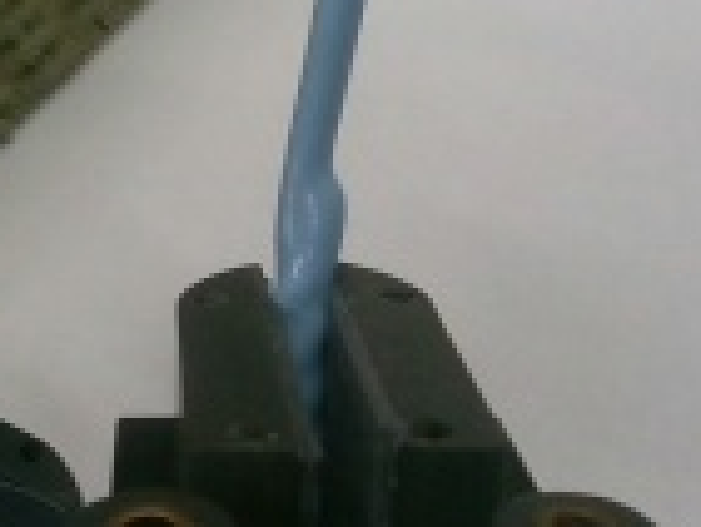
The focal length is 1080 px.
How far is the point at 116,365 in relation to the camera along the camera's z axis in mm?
264

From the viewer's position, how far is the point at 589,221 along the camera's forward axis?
252mm

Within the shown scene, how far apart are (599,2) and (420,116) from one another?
0.055 metres

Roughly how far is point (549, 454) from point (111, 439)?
101mm

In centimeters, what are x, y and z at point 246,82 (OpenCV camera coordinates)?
(-3.1, -5.2, 31.4)

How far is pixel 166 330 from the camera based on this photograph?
0.877 ft

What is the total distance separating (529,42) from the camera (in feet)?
0.957

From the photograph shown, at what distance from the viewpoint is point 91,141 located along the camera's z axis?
318 millimetres

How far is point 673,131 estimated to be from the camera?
0.856ft

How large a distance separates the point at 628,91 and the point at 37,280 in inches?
6.27

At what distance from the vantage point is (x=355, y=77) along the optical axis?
302mm

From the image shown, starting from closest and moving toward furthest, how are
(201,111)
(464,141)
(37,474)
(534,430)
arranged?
(37,474)
(534,430)
(464,141)
(201,111)

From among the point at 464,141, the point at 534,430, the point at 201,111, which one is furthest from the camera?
the point at 201,111

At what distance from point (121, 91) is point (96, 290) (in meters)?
0.076

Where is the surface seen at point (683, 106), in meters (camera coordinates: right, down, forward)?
(0.075, -0.036, 0.265)

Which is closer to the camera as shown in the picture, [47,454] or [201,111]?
[47,454]

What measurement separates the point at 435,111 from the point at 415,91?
0.011 meters

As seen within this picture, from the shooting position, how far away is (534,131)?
273mm

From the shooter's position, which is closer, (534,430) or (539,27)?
(534,430)

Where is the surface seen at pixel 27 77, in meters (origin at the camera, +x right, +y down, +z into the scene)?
(-0.101, -0.058, 0.328)

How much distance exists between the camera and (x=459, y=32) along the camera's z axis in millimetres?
302

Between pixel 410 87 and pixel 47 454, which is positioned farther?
pixel 410 87

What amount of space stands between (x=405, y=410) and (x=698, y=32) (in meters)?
0.220
